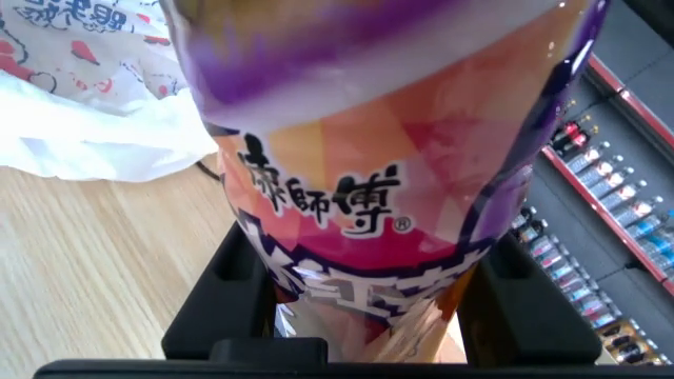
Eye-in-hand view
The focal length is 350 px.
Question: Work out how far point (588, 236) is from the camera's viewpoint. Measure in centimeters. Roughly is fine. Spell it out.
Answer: one hundred eighty-one centimetres

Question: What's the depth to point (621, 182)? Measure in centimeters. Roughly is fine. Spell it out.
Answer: one hundred sixty-two centimetres

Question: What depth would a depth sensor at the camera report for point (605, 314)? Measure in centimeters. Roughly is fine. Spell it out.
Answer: one hundred sixty-five centimetres

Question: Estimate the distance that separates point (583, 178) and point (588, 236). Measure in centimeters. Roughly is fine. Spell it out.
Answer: thirty-six centimetres

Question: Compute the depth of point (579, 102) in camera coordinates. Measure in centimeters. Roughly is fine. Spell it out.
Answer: one hundred sixty-nine centimetres

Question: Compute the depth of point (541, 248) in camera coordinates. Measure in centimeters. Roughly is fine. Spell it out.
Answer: one hundred seventy-five centimetres

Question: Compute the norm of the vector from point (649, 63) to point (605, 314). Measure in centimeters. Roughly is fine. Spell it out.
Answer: one hundred nineteen centimetres

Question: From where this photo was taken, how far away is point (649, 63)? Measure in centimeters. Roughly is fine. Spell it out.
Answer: one hundred fifty-five centimetres

